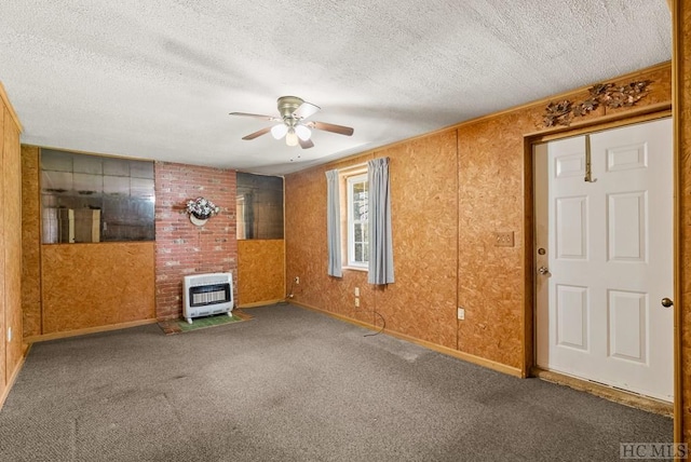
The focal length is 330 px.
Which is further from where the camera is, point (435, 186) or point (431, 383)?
point (435, 186)

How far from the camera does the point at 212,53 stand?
2.00 m

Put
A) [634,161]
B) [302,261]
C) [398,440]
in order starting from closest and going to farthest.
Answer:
1. [398,440]
2. [634,161]
3. [302,261]

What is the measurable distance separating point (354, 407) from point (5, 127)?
3.70 m

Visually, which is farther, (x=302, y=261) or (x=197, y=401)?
(x=302, y=261)

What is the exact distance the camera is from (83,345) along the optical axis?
389 cm

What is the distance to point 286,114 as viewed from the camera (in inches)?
106

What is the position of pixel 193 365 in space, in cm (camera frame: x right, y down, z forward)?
(-151, 134, 329)

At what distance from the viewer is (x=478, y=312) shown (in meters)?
3.28

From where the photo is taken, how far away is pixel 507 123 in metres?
3.05

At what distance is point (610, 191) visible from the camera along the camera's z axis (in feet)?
8.52

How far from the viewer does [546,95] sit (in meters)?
2.72

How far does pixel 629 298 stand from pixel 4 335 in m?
4.96

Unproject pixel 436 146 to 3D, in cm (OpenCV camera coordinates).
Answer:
(101, -94, 366)

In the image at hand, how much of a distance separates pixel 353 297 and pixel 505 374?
7.36 ft

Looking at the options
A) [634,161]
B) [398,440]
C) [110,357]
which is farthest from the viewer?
[110,357]

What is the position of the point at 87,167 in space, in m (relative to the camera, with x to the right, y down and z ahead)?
(-3.47, -0.85, 4.46)

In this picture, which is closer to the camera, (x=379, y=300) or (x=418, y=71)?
(x=418, y=71)

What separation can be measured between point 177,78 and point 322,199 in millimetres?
3250

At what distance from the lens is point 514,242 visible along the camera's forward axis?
302 centimetres

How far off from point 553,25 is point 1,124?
397cm

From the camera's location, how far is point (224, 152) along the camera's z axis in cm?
450

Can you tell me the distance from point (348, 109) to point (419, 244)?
1.75 m
